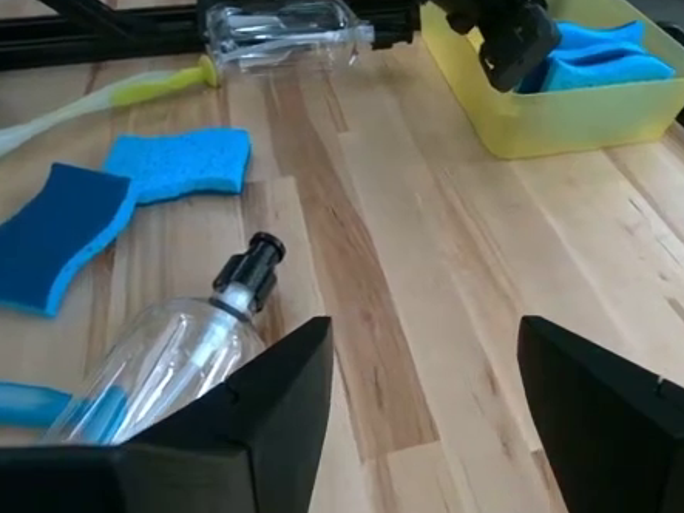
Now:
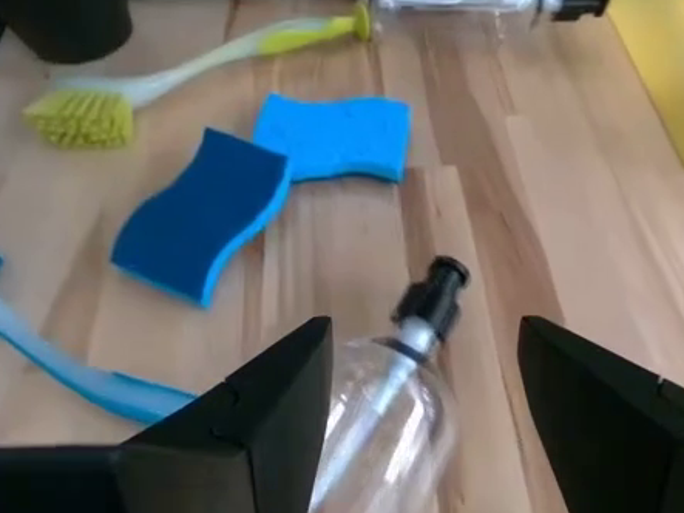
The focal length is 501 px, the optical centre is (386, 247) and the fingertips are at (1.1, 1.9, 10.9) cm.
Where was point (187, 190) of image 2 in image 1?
[33, 217]
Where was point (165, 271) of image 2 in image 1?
[10, 288]
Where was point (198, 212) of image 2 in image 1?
[43, 233]
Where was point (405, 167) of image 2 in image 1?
[245, 180]
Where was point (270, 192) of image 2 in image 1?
[115, 209]
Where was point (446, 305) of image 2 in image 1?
[263, 272]
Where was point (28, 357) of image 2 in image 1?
out of view
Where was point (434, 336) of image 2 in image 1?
[251, 296]
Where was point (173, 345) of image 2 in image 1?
[19, 350]
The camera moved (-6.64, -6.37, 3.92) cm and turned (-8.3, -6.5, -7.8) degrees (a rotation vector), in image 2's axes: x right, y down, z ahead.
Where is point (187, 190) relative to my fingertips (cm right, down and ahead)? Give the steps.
Same point in image 1: (33, 217)
Lens distortion: small
Corrected for the turn = (33, 217) rotated by (8.3, 6.5, 7.8) degrees = (116, 106)
Disparity in y = 106 - 190 = -84 px
Pixels from centre = 106 - 247 = -141 px
Depth = (focal length * move down - pixels from centre * move ahead) / disparity = (501 * (-6.37) - (-141) * 3.92) / (-84) = (-3191.37 - (-552.72)) / (-84) = -2638.65 / (-84) = 31.4 cm
Right of the camera = (x - centre x) * depth / focal length = (187 - 386) * 31.4 / 501 = -12.5 cm
Down from the camera = (y - centre y) * depth / focal length = (190 - 247) * 31.4 / 501 = -3.6 cm
Offset = (right, down, depth) - fingertips = (-12.5, -3.6, 31.4) - (1.1, 1.9, 10.9) = (-13.6, -5.5, 20.5) cm
Would the fingertips close on that exact spot? no
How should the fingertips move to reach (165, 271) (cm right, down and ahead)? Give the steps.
Same point in image 1: (10, 288)
Lens distortion: small
Corrected for the turn = (10, 288) rotated by (8.3, 6.5, 7.8) degrees = (93, 171)
Disparity in y = 171 - 271 = -100 px
Pixels from centre = 171 - 247 = -76 px
Depth = (focal length * move down - pixels from centre * move ahead) / disparity = (501 * (-6.37) - (-76) * 3.92) / (-100) = (-3191.37 - (-297.92)) / (-100) = -2893.45 / (-100) = 28.9 cm
Right of the camera = (x - centre x) * depth / focal length = (165 - 386) * 28.9 / 501 = -12.7 cm
Down from the camera = (y - centre y) * depth / focal length = (271 - 247) * 28.9 / 501 = 1.4 cm
Offset = (right, down, depth) - fingertips = (-12.7, 1.4, 28.9) - (1.1, 1.9, 10.9) = (-13.8, -0.5, 18.0) cm
Would the fingertips close on that exact spot? no
